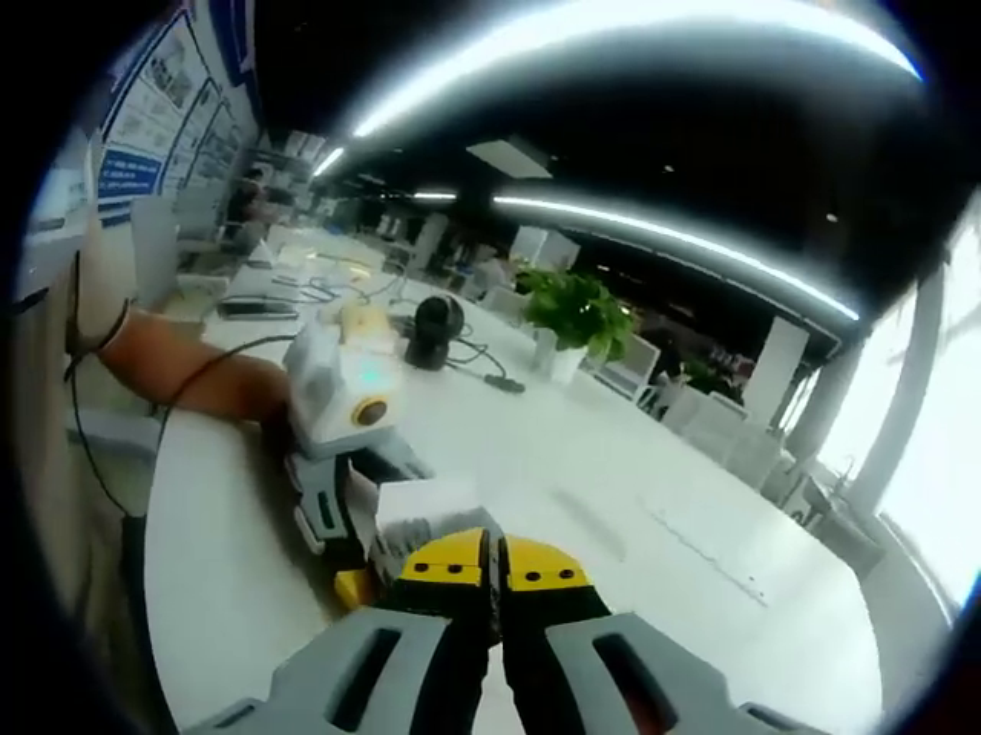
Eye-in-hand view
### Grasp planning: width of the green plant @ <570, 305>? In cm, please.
about 20.6 cm

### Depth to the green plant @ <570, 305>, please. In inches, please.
about 32.1 in

